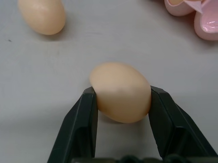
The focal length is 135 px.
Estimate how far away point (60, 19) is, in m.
0.121
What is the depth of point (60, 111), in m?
0.096
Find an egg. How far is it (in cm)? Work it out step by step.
Location: (121, 92)
Endpoints: (97, 99), (149, 83)
Span in the image = √((149 - 97)² + (99 - 83)²) = 54 px
Real span ≈ 3.5 cm
Depth = focal length · real span / span in the image = 135 · 3.5 / 54 = 8.8 cm
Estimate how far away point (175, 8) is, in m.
0.143
